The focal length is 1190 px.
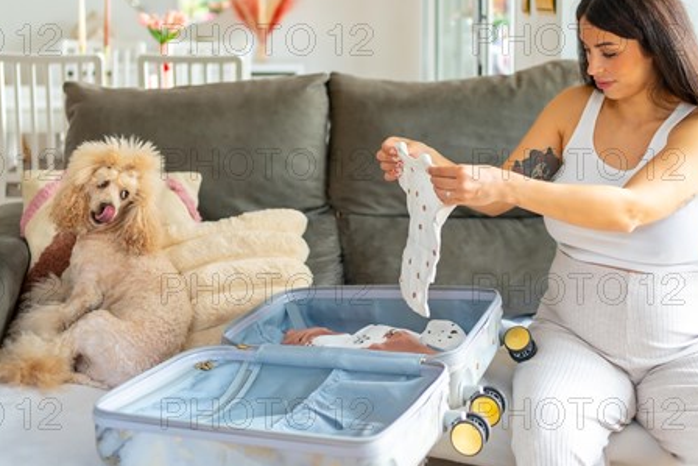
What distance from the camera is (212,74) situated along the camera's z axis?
200 inches

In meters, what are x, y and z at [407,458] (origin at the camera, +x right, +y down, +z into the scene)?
(0.08, 0.32, 1.72)

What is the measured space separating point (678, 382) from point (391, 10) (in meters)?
5.33

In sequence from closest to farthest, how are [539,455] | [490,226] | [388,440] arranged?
[388,440]
[539,455]
[490,226]

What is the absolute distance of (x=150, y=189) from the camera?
7.79 ft

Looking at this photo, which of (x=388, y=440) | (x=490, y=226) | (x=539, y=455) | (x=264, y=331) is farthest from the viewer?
(x=490, y=226)

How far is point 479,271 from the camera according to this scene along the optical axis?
2677 millimetres

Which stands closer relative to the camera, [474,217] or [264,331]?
[264,331]

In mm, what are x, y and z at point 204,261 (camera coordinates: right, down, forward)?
(-300, 58, 2470)

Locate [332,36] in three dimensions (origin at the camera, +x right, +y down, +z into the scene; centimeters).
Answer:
(-10, -119, 718)

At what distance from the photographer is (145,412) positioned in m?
1.83

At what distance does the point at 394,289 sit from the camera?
2.42 meters

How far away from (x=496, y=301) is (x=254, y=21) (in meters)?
4.99

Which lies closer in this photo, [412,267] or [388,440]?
[388,440]

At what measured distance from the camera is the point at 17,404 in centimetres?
208

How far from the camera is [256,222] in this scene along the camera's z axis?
8.50 feet

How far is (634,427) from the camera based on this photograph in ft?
6.95

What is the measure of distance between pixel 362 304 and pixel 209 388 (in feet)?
1.66

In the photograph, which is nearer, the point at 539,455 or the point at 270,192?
the point at 539,455

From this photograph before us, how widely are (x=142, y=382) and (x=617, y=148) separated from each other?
3.17ft

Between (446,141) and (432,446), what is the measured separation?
93 cm

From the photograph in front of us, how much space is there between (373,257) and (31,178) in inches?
30.9

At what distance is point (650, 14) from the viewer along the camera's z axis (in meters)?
2.11
